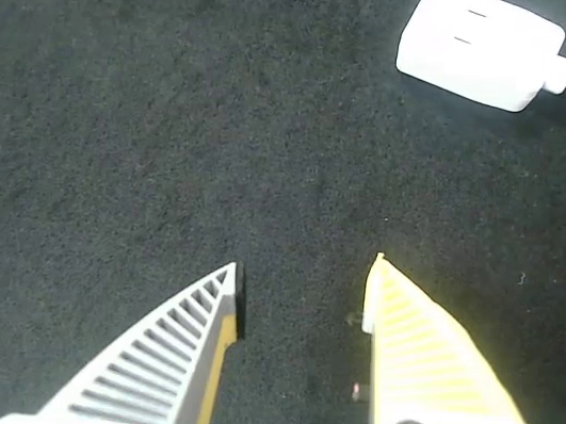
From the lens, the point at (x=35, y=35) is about 20.9 cm away.
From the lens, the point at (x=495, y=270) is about 16.5 cm away.
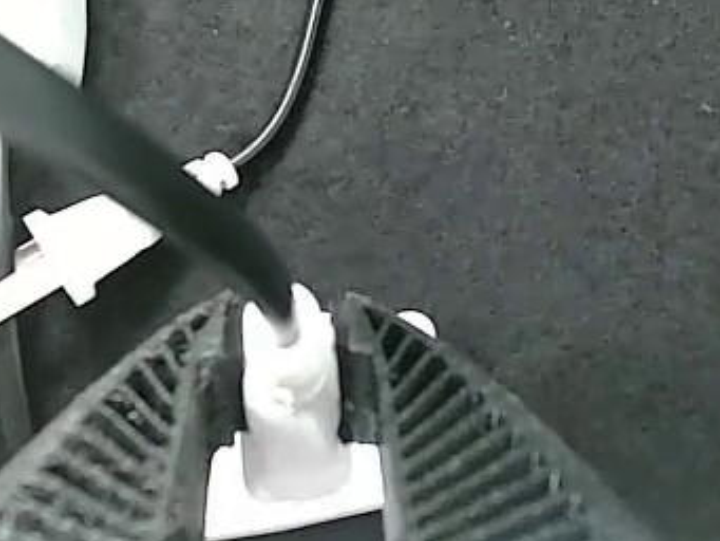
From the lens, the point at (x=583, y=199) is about 18.4 cm away.
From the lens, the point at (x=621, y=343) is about 17.6 cm away.
